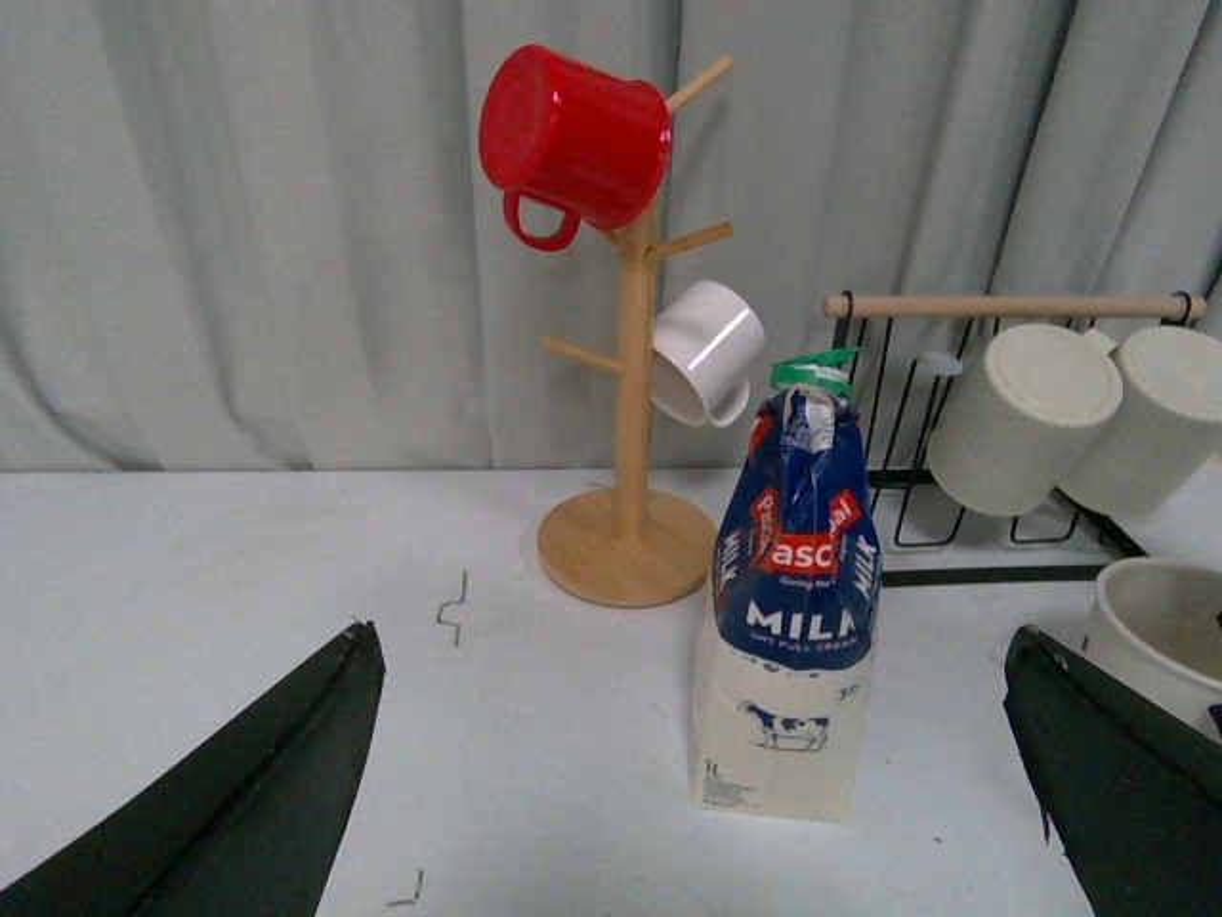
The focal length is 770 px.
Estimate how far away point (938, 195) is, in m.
0.497
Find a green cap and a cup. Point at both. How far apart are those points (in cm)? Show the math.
Green cap: at (816, 367), depth ≈ 29.4 cm
Cup: at (707, 335), depth ≈ 47.0 cm
Offset in the image plane ≈ 4.8 cm
Depth offset = 47.0 - 29.4 = 17.6 cm
Total distance = √(offset in the image plane² + depth offset²) = √(4.8² + 17.6²) = 18.2 cm
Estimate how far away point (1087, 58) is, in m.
0.455
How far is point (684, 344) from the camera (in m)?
0.464
